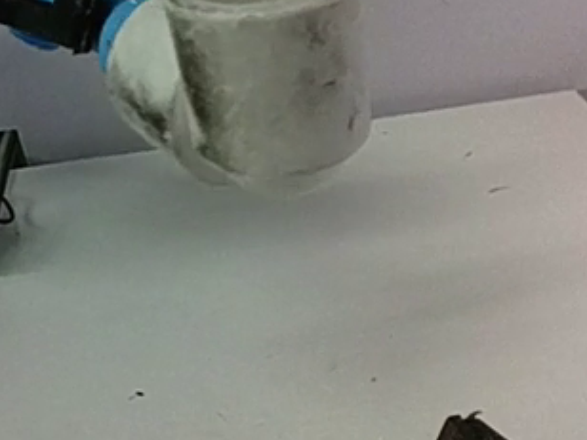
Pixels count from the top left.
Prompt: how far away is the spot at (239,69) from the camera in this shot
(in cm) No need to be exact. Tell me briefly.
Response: Looks like 10 centimeters.

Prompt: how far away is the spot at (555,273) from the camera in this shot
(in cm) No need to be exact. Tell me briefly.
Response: Looks like 57 centimeters.

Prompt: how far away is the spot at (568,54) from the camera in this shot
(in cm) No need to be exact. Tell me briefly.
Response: Looks like 78 centimeters.

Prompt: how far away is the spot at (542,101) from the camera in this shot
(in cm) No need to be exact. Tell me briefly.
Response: Looks like 77 centimeters.

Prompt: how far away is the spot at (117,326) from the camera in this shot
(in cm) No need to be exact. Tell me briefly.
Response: Looks like 54 centimeters.

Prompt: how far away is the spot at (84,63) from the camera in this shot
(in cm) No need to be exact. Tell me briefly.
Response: Looks like 67 centimeters.

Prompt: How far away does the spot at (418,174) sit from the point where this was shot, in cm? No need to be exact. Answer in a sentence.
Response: It's 68 centimeters away.

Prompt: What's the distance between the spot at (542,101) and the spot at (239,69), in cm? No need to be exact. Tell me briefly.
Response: About 75 centimeters, straight-line.

